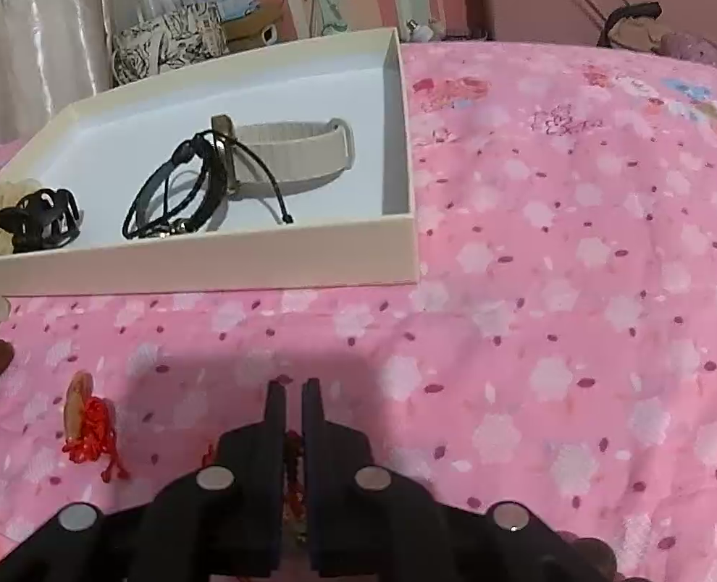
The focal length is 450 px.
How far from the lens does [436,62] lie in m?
0.315

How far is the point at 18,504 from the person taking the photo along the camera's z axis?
12.1 centimetres

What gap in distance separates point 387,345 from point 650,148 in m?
0.187

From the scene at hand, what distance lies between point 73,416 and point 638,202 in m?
0.262

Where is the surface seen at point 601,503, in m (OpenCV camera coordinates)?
(0.073, 0.061, 0.106)

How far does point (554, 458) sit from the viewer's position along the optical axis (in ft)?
0.391

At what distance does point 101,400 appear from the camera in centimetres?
14.3

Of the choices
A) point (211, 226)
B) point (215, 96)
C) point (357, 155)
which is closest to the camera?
point (211, 226)

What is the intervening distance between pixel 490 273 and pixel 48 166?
39.3cm

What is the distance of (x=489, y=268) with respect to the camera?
174 millimetres

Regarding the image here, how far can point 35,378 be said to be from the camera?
166mm

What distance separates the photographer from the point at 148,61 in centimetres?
73.0

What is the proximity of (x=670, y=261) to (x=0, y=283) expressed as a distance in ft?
1.134

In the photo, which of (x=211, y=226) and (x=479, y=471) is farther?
(x=211, y=226)

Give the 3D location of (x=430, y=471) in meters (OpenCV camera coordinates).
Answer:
(0.023, 0.053, 0.124)

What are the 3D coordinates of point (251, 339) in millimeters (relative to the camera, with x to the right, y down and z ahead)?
(-41, 19, 168)

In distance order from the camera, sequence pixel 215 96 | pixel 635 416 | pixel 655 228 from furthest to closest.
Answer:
pixel 215 96 > pixel 655 228 > pixel 635 416

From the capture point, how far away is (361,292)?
0.176 m

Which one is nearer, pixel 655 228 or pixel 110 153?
pixel 655 228

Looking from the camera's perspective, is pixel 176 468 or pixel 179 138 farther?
pixel 179 138

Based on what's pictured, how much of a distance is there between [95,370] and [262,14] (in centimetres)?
105.5

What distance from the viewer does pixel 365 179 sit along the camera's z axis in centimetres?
22.7

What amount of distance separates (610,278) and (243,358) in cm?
14.7
